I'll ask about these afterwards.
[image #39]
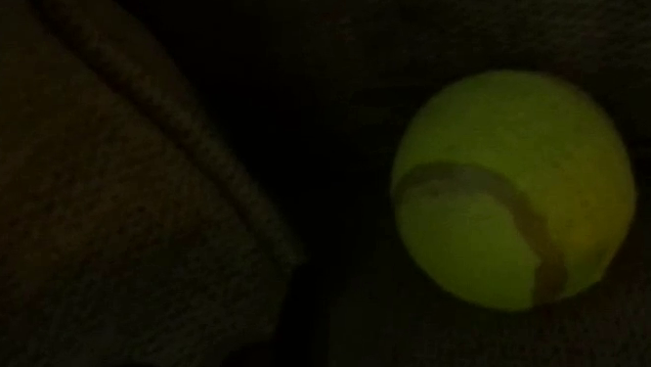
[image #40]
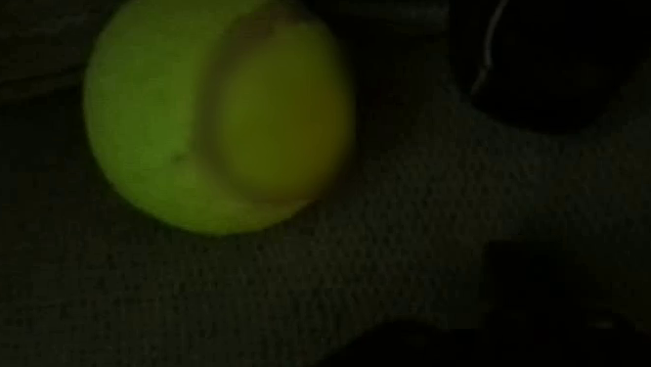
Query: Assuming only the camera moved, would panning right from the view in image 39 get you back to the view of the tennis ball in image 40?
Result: Yes.
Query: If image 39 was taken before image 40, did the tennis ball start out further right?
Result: Yes.
